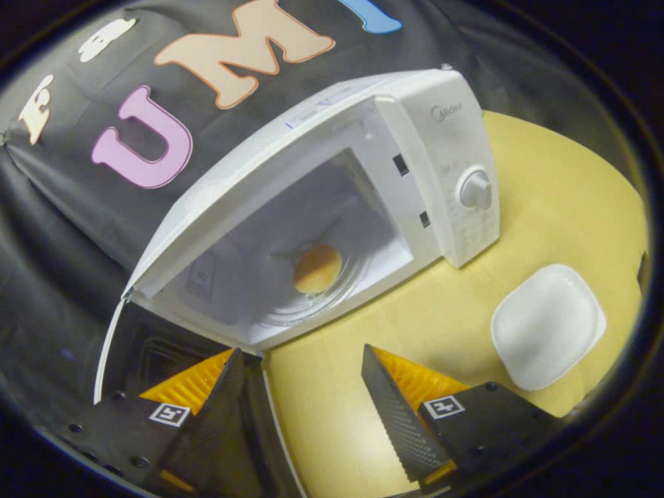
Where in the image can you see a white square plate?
(546,326)

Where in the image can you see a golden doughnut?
[317, 269]

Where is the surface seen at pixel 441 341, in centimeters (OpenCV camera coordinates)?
(13.9, 12.6, 24.6)

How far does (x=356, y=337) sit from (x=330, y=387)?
9.0cm

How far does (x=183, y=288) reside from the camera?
0.29 m

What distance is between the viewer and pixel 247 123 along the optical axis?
457 millimetres

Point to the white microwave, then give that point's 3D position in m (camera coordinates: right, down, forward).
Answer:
[444, 146], at (0.095, -0.094, 0.160)

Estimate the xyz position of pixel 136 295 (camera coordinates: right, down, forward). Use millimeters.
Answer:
(-229, 63, 200)

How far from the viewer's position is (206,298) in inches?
12.55

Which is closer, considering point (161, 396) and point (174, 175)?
point (161, 396)

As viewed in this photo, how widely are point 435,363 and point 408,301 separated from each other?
107 mm

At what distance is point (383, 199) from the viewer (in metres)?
0.23

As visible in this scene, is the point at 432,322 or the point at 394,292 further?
the point at 394,292

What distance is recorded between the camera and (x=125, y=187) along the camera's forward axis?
45.8 centimetres

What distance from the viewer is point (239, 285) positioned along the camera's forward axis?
416 mm

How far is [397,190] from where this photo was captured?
0.717 feet

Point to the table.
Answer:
(488, 293)

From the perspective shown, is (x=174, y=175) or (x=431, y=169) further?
(x=174, y=175)

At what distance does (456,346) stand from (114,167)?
2.818 ft

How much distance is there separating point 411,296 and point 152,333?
337mm

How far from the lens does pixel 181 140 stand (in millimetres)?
431
